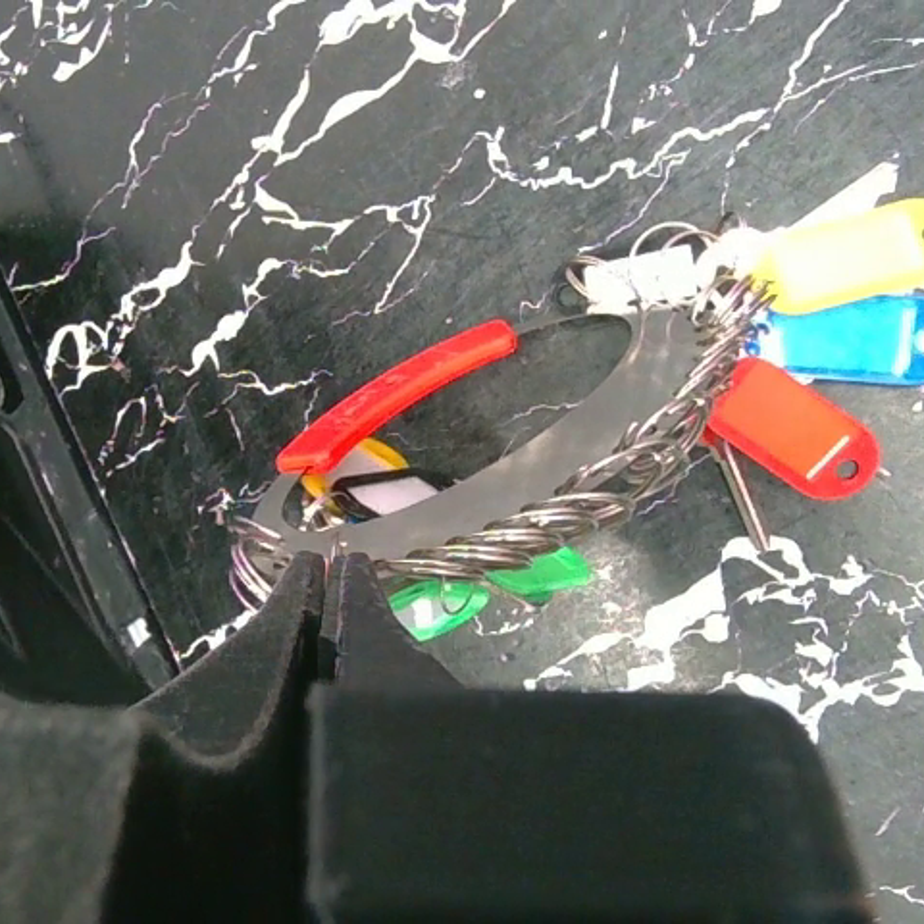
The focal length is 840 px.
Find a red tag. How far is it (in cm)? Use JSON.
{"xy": [776, 418], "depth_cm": 20.0}
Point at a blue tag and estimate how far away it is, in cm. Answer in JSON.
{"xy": [884, 341], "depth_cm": 20.1}
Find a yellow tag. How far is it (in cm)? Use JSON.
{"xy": [855, 258], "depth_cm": 19.8}
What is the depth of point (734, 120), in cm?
22.4
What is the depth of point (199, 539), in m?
0.32
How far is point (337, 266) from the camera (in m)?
0.28
